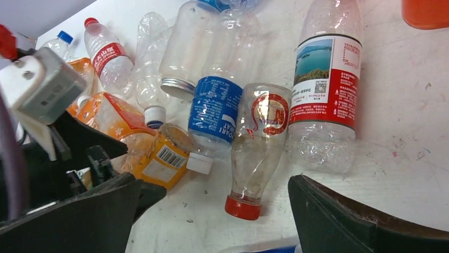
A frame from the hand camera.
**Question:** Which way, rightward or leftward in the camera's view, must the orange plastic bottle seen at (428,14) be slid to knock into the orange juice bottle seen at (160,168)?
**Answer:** leftward

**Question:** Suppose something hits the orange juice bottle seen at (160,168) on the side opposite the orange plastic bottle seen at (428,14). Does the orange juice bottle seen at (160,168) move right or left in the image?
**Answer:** right

